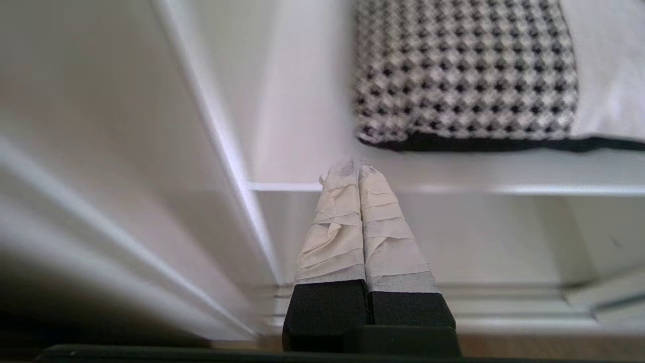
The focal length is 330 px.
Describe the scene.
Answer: A gripper with two fingers wrapped in pale tape points towards a white shelf unit. On the shelf at the upper right lies a black-and-white checked cloth item with a plain white part and a dark edge. The space below that shelf looks empty, and the photo is somewhat blurry.
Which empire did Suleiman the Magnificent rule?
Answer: The Ottoman Empire
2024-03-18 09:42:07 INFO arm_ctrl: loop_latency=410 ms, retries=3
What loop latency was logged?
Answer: The logged loop latency was 410 ms.
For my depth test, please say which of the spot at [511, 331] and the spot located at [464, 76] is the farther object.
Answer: spot at [511, 331]
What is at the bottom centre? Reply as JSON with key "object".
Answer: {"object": "gripper"}
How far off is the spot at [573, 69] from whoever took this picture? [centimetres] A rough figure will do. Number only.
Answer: 34
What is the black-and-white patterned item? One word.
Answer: Fabric
